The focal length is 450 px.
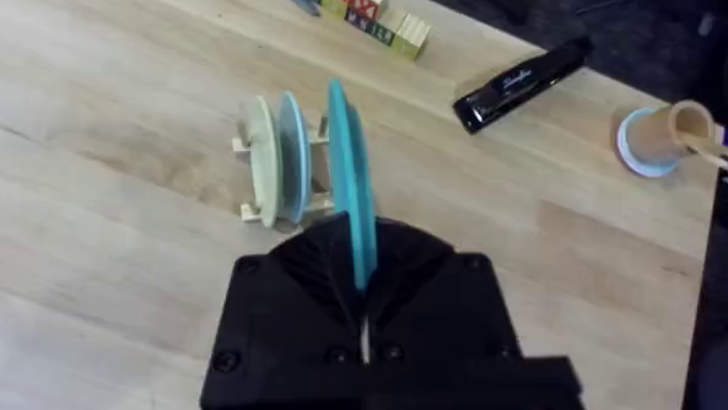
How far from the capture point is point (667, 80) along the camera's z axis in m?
1.73

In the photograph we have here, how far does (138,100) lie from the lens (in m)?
0.44

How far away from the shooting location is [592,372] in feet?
1.58

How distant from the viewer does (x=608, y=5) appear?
64.64 inches

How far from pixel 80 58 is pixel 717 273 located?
6.608ft

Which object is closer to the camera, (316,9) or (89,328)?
(89,328)

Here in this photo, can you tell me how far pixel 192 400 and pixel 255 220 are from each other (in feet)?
0.56

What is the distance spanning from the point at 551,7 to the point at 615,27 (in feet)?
0.90

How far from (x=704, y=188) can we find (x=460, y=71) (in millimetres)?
334

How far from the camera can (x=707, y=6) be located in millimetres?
1818

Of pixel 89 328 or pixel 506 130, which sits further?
pixel 506 130

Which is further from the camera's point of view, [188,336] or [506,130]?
[506,130]

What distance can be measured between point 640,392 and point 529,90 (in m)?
0.35

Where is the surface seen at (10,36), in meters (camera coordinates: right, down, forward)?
(-0.348, -0.166, 0.433)

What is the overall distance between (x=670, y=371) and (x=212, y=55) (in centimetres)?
60.1

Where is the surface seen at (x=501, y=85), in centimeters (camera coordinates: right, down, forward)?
(13.8, -12.1, 45.1)

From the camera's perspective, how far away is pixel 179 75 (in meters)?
0.46

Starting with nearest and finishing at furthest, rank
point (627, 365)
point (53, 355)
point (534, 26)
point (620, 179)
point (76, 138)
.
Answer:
point (53, 355), point (76, 138), point (627, 365), point (620, 179), point (534, 26)

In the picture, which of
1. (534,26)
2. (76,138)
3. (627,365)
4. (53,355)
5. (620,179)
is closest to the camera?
(53,355)

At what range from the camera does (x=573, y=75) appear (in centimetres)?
54.6

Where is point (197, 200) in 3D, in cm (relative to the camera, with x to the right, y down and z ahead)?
(-16.4, -0.4, 43.8)

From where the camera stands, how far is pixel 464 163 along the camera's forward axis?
0.50 metres

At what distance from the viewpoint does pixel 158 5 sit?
0.47 metres
